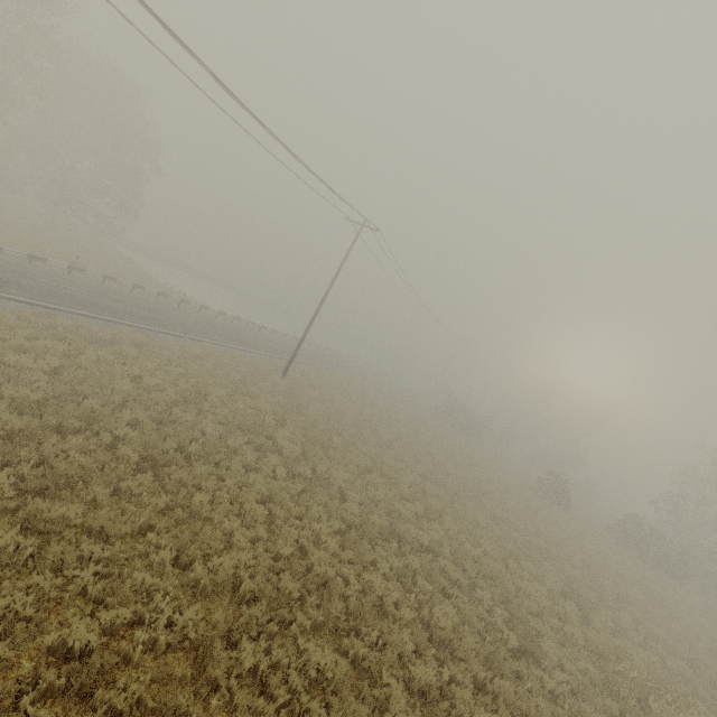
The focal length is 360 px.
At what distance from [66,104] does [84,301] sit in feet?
84.7

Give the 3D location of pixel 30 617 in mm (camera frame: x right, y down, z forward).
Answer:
(-4827, 3821, 5281)

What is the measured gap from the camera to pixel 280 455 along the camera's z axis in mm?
14602

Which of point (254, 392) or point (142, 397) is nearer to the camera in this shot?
point (142, 397)

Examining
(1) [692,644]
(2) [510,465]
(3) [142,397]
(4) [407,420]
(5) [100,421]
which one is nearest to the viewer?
(5) [100,421]

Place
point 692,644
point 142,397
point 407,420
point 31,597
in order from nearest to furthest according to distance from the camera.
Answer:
point 31,597 → point 142,397 → point 692,644 → point 407,420

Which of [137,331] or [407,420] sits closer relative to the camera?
[137,331]

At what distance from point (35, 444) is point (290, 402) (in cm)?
1179

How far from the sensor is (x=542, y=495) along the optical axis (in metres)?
30.6

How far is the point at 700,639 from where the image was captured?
683 inches

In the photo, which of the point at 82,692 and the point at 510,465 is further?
the point at 510,465

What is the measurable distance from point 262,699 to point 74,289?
72.8ft

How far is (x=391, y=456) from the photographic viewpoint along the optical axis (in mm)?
19719

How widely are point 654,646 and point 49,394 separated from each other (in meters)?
23.1

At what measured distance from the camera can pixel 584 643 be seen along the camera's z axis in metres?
11.6

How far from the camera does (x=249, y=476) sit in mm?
11047

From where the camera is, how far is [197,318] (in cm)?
2891

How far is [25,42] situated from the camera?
21625mm

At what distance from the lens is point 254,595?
7559 millimetres

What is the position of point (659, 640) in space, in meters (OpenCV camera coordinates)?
(12.63, 11.83, 15.05)
